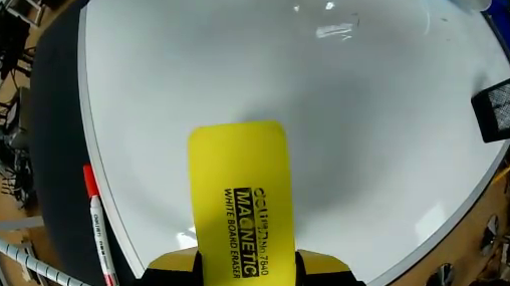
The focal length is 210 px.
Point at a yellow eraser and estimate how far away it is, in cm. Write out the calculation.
Pixel: (238, 161)
Edges: (195, 226), (292, 220)
Size in the image = sqrt((292 - 195)^2 + (226 - 220)^2) = 97 px
Real size ≈ 4.6 cm
Depth = focal length * real size / size in the image = 210 * 4.6 / 97 = 10.0 cm
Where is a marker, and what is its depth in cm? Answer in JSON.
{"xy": [90, 185], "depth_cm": 18.7}
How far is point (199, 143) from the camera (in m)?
0.100
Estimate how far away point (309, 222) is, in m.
0.174
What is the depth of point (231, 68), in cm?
18.8
